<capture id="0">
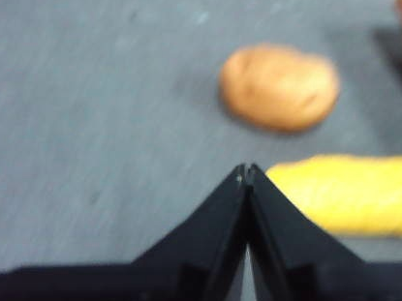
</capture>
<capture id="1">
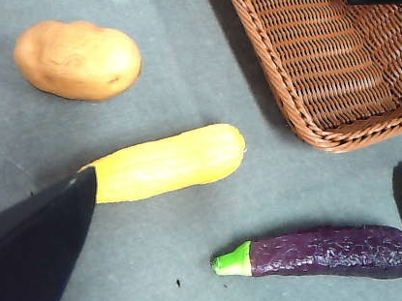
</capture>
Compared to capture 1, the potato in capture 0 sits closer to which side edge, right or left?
right
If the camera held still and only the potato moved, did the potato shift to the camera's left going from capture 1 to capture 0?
no
